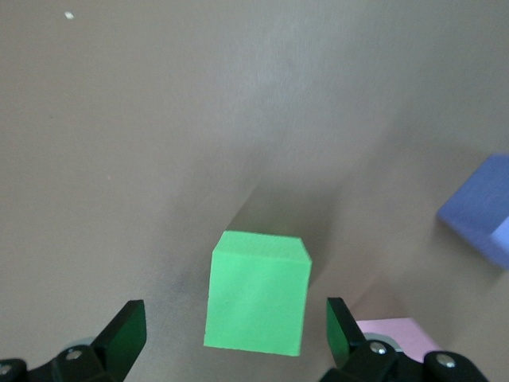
Figure out the distance from the fingertips to the green block at (258, 293).
2.8cm
